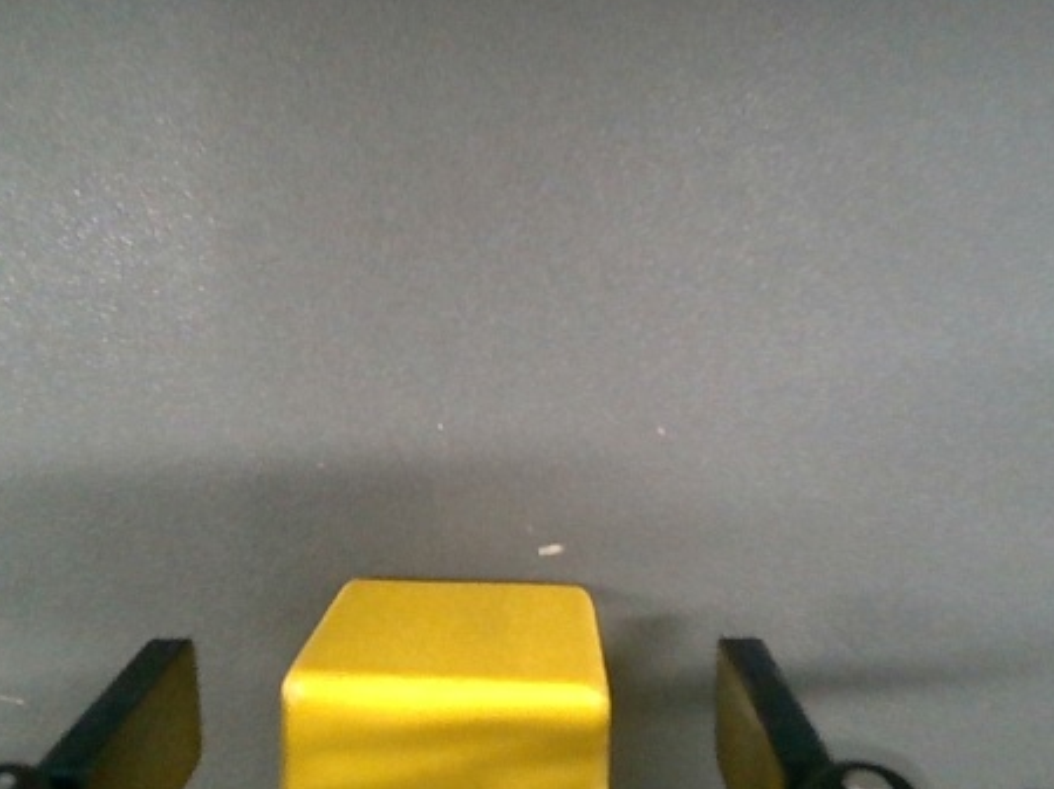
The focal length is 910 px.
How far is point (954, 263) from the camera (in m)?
0.181
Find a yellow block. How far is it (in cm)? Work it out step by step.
Location: (448, 710)
Endpoints: (285, 744), (608, 751)
Size in the image = √((608 - 285)² + (751 - 744)²) = 323 px
Real size ≈ 4.7 cm
Distance = focal length · real size / size in the image = 910 · 4.7 / 323 = 13.2 cm
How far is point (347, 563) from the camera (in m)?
0.186
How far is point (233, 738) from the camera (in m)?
0.188
